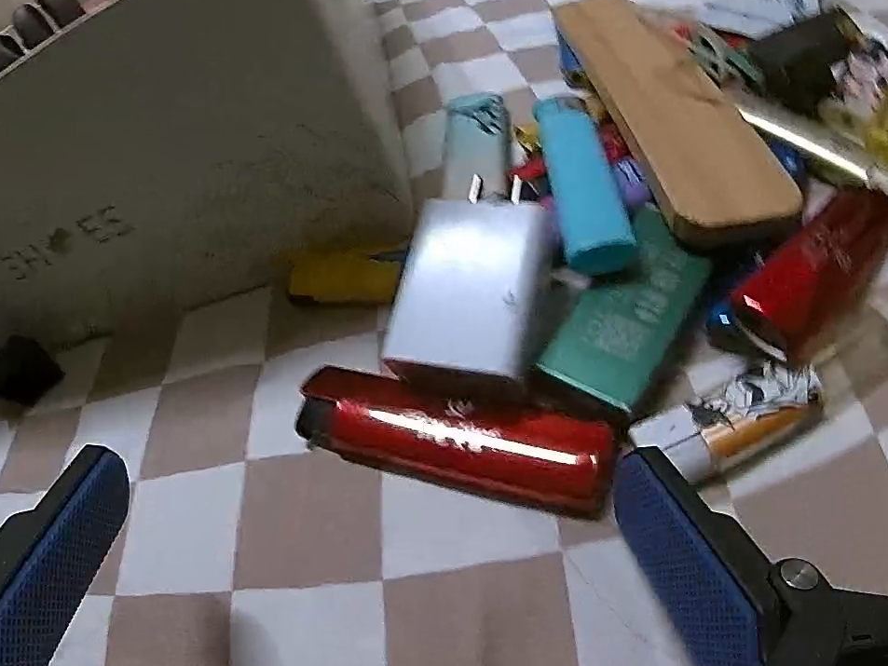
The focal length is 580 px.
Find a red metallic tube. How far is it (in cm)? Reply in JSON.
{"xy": [500, 450], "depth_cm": 12.0}
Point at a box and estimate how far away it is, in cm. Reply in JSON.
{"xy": [200, 130], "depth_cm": 16.1}
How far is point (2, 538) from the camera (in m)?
0.070
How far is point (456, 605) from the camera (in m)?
0.106
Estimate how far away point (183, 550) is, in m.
0.137
